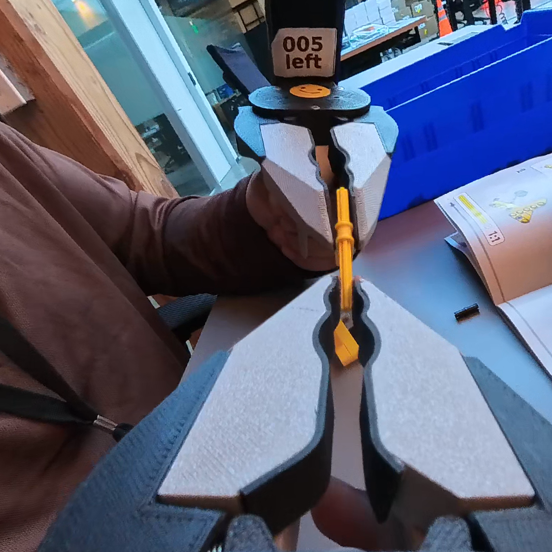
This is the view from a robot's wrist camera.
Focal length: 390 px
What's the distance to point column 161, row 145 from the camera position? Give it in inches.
Approximately 194.3 in.
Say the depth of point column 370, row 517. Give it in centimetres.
That's 16.2 cm.
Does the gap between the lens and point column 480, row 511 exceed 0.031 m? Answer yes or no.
yes
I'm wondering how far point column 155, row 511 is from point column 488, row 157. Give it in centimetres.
It's about 42.3 cm.
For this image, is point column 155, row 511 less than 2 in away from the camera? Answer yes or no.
no
